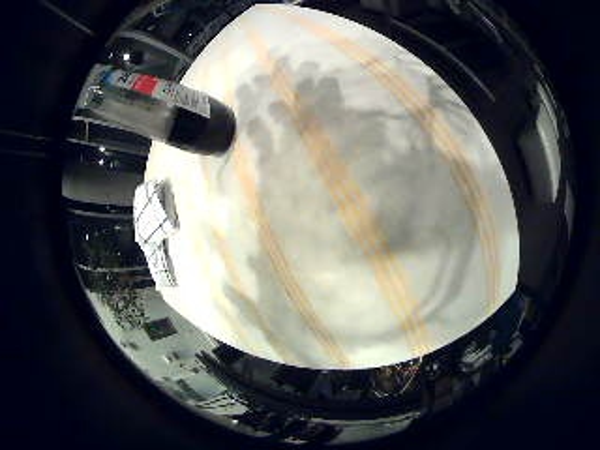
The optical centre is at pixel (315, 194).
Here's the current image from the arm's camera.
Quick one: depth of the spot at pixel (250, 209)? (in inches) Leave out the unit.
4.2
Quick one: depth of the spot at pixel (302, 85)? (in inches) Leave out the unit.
4.0
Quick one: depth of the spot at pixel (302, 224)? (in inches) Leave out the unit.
3.6
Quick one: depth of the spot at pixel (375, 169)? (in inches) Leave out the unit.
3.1
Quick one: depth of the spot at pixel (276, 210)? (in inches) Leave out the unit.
3.9
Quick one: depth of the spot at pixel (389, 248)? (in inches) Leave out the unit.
2.8
